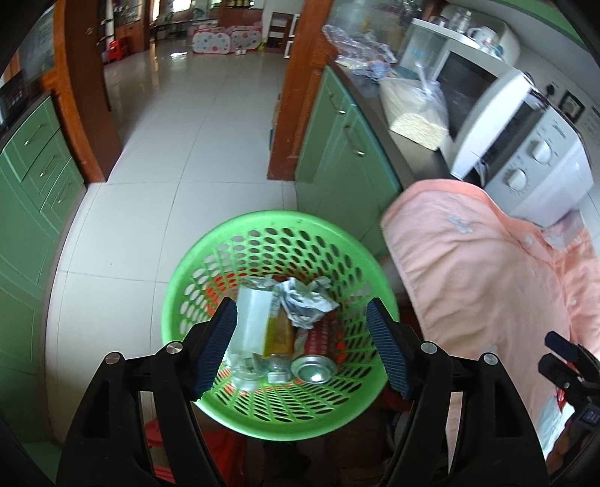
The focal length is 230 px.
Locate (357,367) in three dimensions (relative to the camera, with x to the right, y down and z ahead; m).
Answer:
(0.074, 0.172, 0.279)

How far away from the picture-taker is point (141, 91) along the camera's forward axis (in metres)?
1.78

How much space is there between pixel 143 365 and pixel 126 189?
1526 millimetres

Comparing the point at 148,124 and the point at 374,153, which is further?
the point at 148,124

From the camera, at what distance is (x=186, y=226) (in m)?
1.10

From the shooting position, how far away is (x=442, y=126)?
0.35 m

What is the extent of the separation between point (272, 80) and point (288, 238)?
2.74 m

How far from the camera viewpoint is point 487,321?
0.718 feet

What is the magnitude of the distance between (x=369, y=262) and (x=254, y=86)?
101.46 inches

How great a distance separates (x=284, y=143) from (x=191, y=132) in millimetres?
895

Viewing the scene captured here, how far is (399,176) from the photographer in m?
0.37

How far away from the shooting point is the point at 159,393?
0.160 feet

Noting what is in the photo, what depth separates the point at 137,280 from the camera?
2.926 feet

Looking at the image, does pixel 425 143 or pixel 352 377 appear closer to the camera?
pixel 352 377

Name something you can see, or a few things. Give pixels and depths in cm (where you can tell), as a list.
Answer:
- clear plastic bottle (251, 330)
- white microwave (483, 112)
- green perforated basket (277, 228): 33.0 cm
- white tiled floor (187, 149): 138.2 cm
- red can (313, 368): 29.6 cm
- pink cloth (487, 281): 25.0 cm

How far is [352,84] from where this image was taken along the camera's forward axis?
0.54 metres

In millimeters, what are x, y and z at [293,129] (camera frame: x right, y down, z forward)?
(-50, -565, 1072)

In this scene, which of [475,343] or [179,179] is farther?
[179,179]
